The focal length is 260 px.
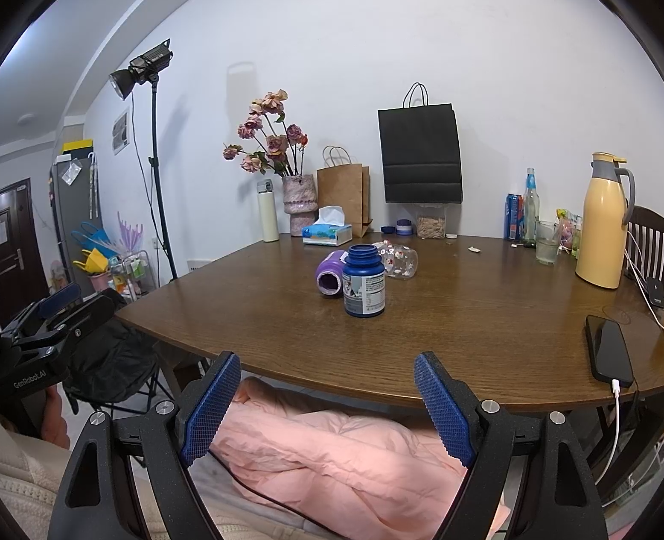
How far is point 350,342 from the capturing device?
32.4 centimetres

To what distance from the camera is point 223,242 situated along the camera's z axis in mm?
1327

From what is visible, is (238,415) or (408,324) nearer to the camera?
(238,415)

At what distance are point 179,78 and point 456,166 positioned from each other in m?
1.617

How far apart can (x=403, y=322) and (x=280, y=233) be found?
2.848 ft

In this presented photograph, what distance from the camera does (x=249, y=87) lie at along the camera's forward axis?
0.974 m

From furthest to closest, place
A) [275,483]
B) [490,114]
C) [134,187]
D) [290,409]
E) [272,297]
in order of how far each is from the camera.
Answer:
[134,187] > [490,114] > [272,297] > [290,409] > [275,483]

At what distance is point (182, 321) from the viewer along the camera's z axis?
410mm

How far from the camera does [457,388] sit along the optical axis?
0.080 metres

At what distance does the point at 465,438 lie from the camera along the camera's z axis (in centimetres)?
5.9

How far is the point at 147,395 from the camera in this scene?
1038 mm

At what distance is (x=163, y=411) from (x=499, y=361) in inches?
12.42

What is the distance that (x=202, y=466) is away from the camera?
268 mm

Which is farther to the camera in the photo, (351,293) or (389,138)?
(389,138)

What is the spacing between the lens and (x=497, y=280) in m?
0.466

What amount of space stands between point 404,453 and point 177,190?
1.664m

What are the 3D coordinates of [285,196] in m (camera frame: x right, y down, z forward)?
(-0.177, -0.282, 0.971)

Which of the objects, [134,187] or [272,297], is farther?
[134,187]

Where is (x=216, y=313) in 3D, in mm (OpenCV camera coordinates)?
(-207, 77, 431)

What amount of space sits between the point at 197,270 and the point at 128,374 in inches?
23.58

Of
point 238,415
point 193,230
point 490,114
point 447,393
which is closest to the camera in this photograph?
point 447,393

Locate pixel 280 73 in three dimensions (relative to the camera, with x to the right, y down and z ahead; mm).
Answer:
(-221, -872, 904)

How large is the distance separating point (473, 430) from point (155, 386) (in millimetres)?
1453
